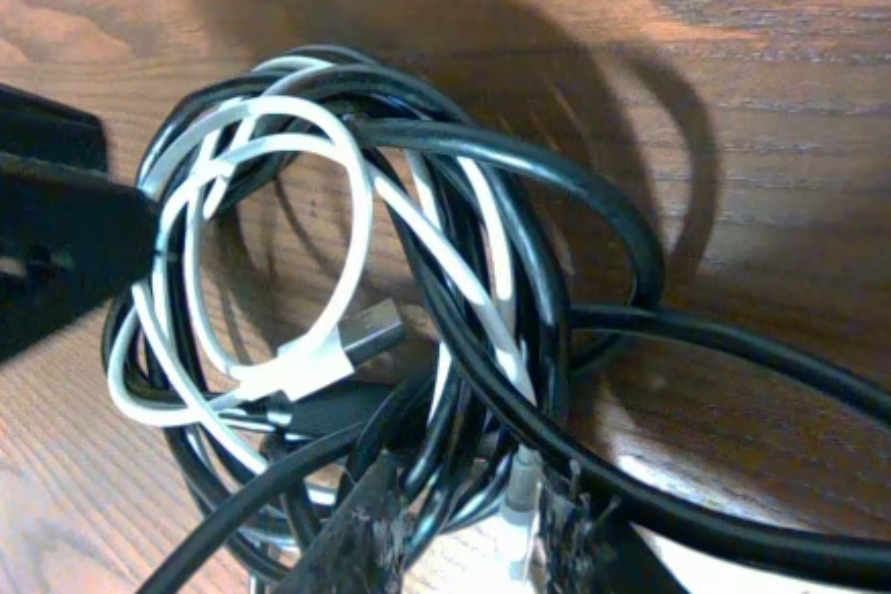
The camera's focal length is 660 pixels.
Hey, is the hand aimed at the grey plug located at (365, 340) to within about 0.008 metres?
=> No.
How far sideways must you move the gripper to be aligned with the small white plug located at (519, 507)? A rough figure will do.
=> Right by 0.01 metres.
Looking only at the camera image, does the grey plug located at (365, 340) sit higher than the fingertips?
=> Yes.
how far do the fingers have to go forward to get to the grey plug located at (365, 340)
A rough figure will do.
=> 0.05 metres.
